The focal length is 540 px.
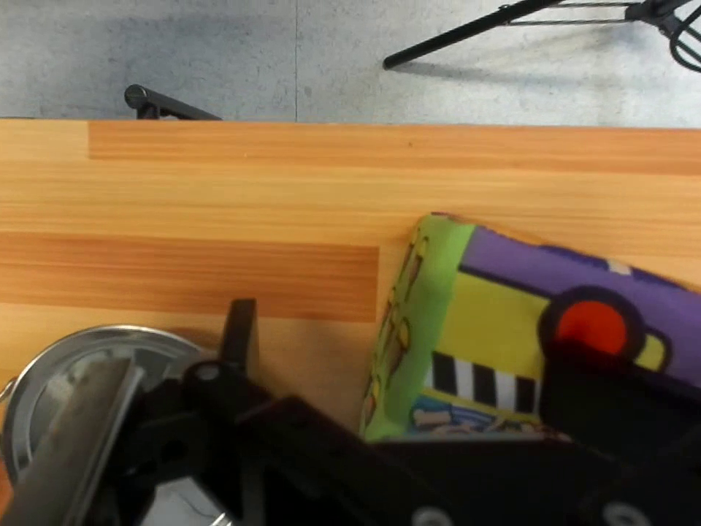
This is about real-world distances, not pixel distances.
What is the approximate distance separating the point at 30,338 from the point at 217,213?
0.330 ft

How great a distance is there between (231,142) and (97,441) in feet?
0.469

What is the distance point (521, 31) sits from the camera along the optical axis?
2.481 ft

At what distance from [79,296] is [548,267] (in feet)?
0.601

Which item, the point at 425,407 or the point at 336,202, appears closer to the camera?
the point at 425,407

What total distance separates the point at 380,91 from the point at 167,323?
627 millimetres

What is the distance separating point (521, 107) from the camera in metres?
0.768

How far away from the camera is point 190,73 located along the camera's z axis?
78.1 centimetres

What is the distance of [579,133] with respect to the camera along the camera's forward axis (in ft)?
0.665

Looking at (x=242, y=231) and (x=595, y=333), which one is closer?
(x=595, y=333)

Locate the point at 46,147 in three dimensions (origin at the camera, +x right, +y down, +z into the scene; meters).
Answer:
(-0.124, -0.047, 0.211)

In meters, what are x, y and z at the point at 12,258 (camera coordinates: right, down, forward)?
(-0.143, -0.002, 0.219)

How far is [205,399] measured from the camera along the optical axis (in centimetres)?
10.2

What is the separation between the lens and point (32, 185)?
21.4cm

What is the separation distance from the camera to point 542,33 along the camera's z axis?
756 millimetres

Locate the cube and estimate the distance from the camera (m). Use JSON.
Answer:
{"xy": [499, 321], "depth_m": 0.150}

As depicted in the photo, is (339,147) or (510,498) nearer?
(510,498)

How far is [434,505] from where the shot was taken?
0.072 metres
